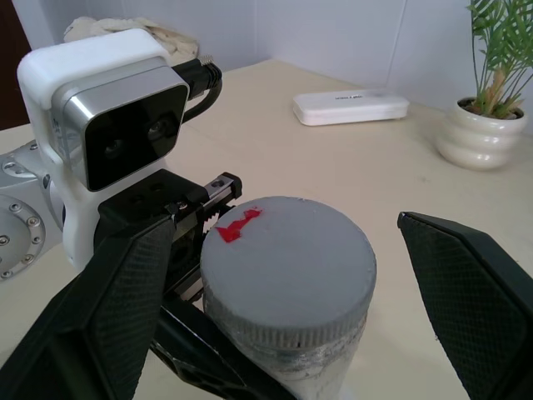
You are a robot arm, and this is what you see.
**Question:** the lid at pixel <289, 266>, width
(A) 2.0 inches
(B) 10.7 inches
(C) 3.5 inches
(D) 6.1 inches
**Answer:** (A) 2.0 inches

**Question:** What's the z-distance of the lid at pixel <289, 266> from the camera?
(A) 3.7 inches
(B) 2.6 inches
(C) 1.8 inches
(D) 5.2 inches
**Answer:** (A) 3.7 inches

